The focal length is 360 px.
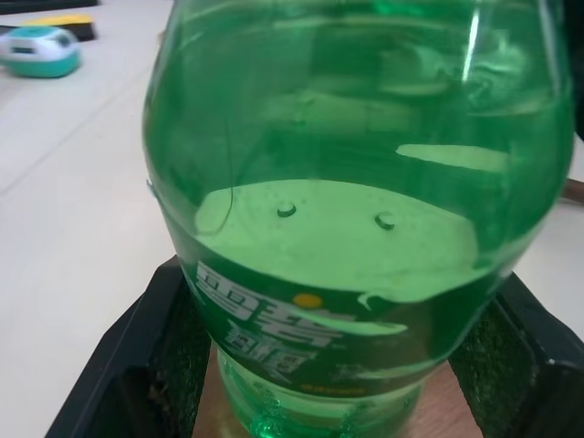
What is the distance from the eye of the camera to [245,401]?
73 mm

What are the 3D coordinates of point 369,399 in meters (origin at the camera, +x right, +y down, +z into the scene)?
(0.014, 0.032, 0.064)

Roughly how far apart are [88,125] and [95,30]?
20.7 centimetres

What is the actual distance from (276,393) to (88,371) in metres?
0.032

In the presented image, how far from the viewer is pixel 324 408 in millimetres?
66

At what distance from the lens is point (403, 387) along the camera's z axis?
0.064m

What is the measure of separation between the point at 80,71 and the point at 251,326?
405mm

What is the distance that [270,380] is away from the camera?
0.204 ft

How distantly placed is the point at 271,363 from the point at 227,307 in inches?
0.48

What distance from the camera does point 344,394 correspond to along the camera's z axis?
0.062 metres

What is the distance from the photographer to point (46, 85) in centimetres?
33.8

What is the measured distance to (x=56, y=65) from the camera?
33.6 centimetres

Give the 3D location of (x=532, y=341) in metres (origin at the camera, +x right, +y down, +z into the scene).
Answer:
(0.040, 0.020, 0.059)

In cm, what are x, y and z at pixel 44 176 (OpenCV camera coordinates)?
(-16.5, -3.0, 23.8)

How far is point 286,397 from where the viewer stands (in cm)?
6.5

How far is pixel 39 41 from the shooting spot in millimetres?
319
